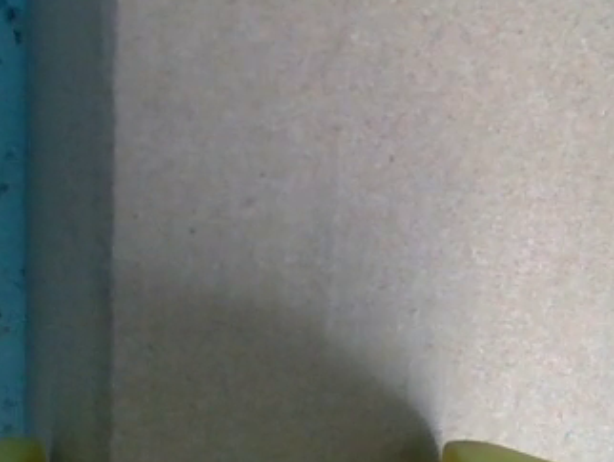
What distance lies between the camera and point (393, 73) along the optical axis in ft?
0.30

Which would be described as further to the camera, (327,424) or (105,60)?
(327,424)

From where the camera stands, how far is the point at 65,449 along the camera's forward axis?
0.282 ft

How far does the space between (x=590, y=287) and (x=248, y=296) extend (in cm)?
6.5

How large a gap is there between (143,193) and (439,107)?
42 millimetres

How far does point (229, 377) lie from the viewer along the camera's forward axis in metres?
0.08

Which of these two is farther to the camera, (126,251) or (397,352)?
(397,352)

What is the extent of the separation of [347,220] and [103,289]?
0.03m

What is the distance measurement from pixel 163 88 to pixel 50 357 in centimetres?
4.1

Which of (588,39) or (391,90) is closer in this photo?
(391,90)

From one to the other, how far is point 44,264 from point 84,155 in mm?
26

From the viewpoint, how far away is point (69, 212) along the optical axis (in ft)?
0.27

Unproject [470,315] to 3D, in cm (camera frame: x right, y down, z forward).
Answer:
(2.2, 1.2, 10.5)

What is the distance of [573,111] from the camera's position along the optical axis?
0.375 ft

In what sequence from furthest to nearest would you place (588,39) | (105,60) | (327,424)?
(588,39) → (327,424) → (105,60)

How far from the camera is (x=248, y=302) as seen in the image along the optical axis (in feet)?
0.27

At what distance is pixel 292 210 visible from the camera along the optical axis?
0.08 metres

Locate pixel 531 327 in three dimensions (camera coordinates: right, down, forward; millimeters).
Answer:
(33, 14, 114)

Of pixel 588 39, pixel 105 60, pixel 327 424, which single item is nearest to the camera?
pixel 105 60

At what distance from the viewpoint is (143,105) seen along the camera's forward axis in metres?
0.07

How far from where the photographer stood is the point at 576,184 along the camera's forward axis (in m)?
0.12

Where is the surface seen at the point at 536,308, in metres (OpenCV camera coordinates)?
(0.034, 0.011, 0.114)

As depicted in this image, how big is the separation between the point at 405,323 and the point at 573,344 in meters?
0.04
